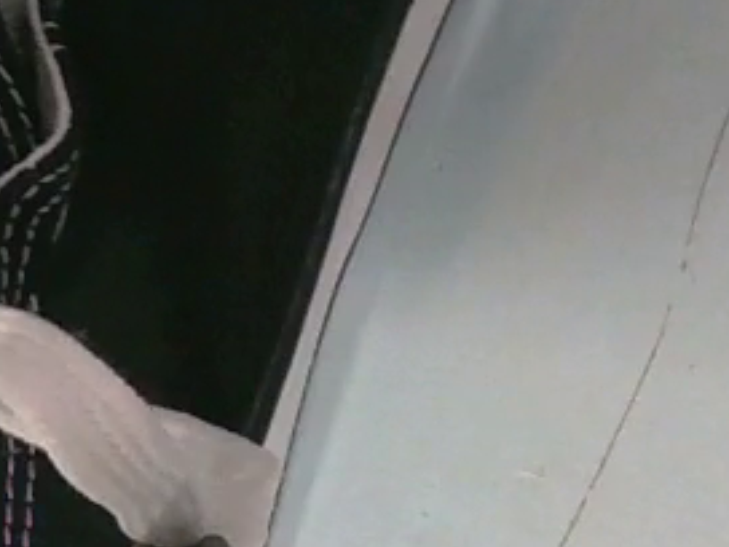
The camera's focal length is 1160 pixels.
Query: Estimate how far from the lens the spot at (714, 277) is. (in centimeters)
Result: 17.2 cm, roughly.
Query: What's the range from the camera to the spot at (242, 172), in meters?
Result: 0.149 m or so.
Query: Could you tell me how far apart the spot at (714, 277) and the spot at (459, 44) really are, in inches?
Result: They're about 1.9 in apart.
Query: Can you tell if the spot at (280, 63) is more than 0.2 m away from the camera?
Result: Nope.
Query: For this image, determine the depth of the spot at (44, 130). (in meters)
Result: Depth: 0.137 m.
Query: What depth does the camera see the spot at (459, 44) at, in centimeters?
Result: 17.5 cm from the camera.
